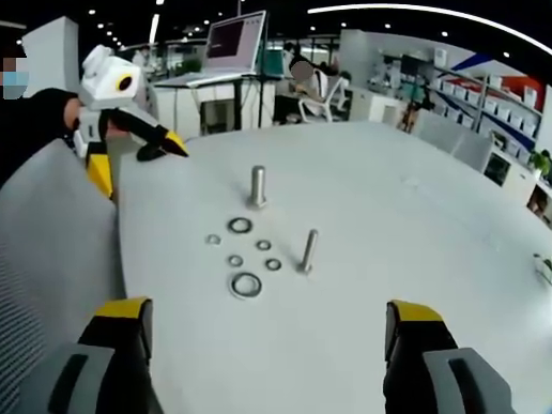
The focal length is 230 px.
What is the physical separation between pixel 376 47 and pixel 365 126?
4.751 m

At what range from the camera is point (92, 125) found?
0.190 metres

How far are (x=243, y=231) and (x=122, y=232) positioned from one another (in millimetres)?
181

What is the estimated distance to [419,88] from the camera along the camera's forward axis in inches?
118.93

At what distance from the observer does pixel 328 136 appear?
701mm

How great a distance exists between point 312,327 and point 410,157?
2.182 feet

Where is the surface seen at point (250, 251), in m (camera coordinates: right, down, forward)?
(-0.031, 0.056, 0.277)

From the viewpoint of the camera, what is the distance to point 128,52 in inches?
132.48

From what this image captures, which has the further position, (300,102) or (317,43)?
(317,43)

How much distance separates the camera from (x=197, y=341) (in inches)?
6.85

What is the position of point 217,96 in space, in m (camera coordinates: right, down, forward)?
(-0.499, -0.968, 1.776)

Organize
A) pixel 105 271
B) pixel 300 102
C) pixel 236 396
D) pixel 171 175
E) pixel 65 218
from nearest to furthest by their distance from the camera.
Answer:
pixel 236 396 → pixel 65 218 → pixel 105 271 → pixel 171 175 → pixel 300 102

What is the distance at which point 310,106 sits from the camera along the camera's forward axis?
219.1 centimetres

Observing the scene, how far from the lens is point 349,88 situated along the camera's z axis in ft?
10.612

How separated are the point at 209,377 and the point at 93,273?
18.5 cm

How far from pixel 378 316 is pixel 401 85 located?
14.951ft

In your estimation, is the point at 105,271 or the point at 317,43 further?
the point at 317,43

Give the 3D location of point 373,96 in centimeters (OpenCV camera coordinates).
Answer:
(152.9, -167.3, 296.1)

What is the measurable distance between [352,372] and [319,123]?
2.693 feet

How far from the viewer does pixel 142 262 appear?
9.38 inches

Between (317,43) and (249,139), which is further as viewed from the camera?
(317,43)

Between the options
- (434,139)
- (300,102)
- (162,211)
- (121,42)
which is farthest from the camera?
(121,42)

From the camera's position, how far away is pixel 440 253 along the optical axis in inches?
11.54
